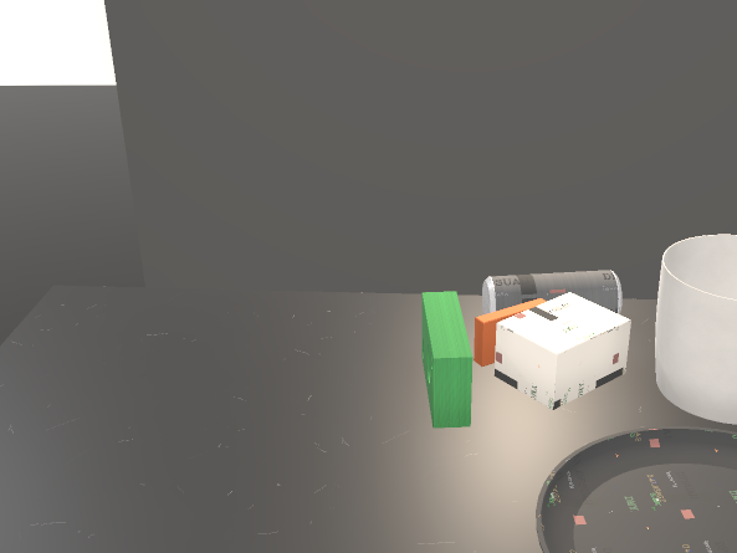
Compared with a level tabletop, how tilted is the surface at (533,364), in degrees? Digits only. 90
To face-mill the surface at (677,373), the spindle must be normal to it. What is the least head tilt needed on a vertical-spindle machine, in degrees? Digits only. 84
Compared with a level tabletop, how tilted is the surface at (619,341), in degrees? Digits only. 90
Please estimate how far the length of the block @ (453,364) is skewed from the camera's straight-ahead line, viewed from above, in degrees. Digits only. 1
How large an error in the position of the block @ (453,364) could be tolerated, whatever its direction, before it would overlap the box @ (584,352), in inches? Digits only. 1.3
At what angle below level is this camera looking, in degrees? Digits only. 26
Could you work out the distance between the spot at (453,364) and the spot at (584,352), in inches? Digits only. 5.1
